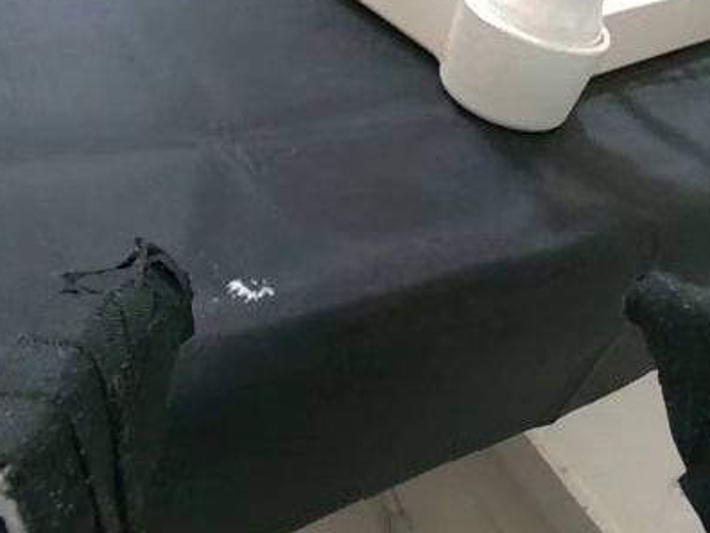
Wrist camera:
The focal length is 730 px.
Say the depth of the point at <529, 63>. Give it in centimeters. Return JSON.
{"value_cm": 21.8}
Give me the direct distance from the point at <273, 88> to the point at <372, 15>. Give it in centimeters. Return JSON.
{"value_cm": 7.6}
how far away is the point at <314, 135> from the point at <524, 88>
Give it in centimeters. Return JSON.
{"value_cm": 7.1}
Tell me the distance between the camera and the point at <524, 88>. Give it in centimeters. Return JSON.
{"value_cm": 22.2}
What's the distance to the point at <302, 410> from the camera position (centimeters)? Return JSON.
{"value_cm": 17.0}
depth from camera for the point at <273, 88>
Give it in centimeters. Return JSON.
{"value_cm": 21.1}
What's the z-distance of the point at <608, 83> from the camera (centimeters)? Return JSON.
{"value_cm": 27.9}
